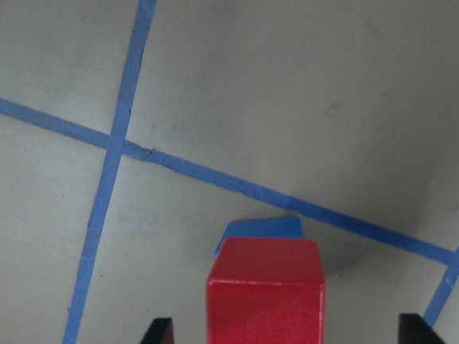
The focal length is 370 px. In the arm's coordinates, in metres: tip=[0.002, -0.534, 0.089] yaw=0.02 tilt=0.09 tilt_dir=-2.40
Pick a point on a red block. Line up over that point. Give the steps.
Red block: pixel (266, 282)
Where the gripper would land: (283, 323)
Offset right in the image ≈ -0.007 m
Offset up in the image ≈ 0.023 m
Image right, in the arm's axes = (cos(yaw), sin(yaw)) = (cos(0.02), sin(0.02)) = (1.000, 0.020)
Image up, in the arm's axes = (-sin(yaw), cos(yaw)) = (-0.020, 1.000)
Move = offset right × image right + offset up × image up = -0.007 × (1.000, 0.020) + 0.023 × (-0.020, 1.000) = (-0.007, 0.023) m
Goal = tip + move = (0.002, -0.534) + (-0.007, 0.023) = (-0.005, -0.511) m
Distance to move = √((-0.007)² + 0.023²) = 0.024 m
Lined up to begin with (within 0.02 m)? 0.024 ≥ 0.02, so no
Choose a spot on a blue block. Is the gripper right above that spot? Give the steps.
Blue block: pixel (283, 226)
Where the gripper would land: (283, 323)
Offset right in the image ≈ 0.000 m
Offset up in the image ≈ 0.024 m
Image right, in the arm's axes = (cos(yaw), sin(yaw)) = (cos(0.02), sin(0.02)) = (1.000, 0.020)
Image up, in the arm's axes = (-sin(yaw), cos(yaw)) = (-0.020, 1.000)
Move = offset right × image right + offset up × image up = 0.000 × (1.000, 0.020) + 0.024 × (-0.020, 1.000) = (0.000, 0.024) m
Goal = tip + move = (0.002, -0.534) + (0.000, 0.024) = (0.002, -0.510) m
Distance to move = √(0.000² + 0.024²) = 0.024 m
Lined up (within 0.02 m)? 0.024 ≥ 0.02, so no
